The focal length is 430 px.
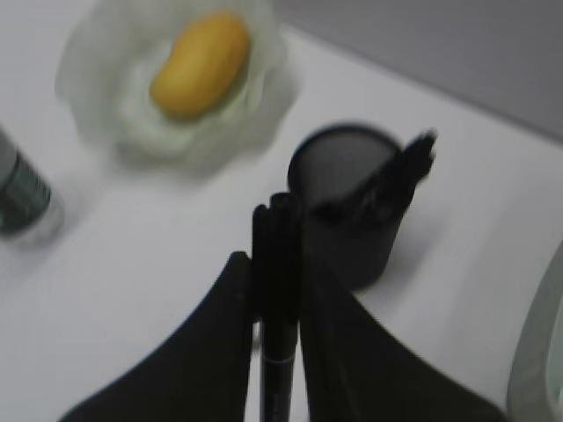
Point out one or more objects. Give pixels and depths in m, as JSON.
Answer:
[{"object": "pen", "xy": [274, 370], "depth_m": 0.123}, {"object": "holder", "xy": [352, 221], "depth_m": 0.267}]

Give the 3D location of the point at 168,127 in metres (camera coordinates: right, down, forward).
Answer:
(-0.115, -0.068, 0.433)

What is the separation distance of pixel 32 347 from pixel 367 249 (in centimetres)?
26.2

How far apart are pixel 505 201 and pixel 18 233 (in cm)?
40.1

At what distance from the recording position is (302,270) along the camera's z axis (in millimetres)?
107

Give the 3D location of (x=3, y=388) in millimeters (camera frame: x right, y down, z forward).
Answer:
(-203, 141, 315)

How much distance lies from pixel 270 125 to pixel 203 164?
0.250 ft

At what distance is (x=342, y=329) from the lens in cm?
8.0

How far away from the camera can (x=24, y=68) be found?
48.4cm

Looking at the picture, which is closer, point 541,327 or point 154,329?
point 541,327

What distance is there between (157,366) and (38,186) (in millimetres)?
329

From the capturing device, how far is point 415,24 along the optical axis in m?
0.394

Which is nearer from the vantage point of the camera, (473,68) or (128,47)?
(473,68)

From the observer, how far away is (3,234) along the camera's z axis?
1.141 feet

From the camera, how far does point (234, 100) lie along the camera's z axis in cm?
44.9

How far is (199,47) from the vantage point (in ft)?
1.355

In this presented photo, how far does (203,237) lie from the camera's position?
0.366 meters

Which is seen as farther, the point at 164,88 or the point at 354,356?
the point at 164,88
